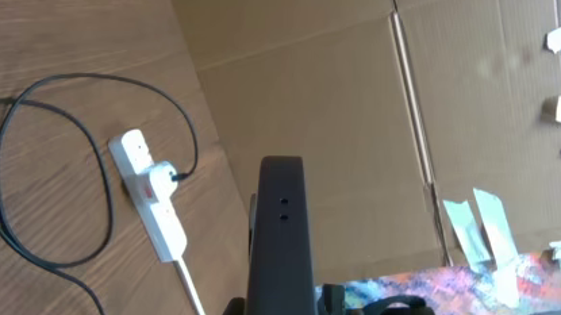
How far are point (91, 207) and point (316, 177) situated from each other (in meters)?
0.57

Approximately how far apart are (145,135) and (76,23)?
0.643ft

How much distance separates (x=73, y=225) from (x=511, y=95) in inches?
33.27

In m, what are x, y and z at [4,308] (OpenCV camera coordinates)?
(-0.260, 0.143, 0.409)

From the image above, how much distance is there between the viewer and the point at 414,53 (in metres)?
0.90

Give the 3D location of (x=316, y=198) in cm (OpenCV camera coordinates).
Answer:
(8.7, 9.7, 104.8)

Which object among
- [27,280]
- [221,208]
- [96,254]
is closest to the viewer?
[27,280]

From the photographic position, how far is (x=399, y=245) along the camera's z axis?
1.06 m

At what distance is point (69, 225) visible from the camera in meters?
0.51

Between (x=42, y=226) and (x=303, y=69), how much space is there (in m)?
0.62

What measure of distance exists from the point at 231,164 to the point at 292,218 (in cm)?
96.3

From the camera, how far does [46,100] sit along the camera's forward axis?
0.53 metres

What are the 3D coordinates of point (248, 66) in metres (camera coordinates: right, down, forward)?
(-0.071, -0.197, 0.962)

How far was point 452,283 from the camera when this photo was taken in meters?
1.08

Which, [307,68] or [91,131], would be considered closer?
[91,131]

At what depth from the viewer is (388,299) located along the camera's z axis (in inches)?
11.42

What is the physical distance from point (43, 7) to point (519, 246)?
1053mm

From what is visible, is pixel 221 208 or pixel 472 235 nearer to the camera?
pixel 221 208

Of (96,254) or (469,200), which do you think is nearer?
(96,254)

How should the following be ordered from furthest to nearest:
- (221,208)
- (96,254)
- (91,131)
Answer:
(221,208)
(91,131)
(96,254)

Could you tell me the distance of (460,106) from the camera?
0.92m

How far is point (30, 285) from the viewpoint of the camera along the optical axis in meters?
0.44

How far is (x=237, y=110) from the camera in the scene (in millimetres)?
1004
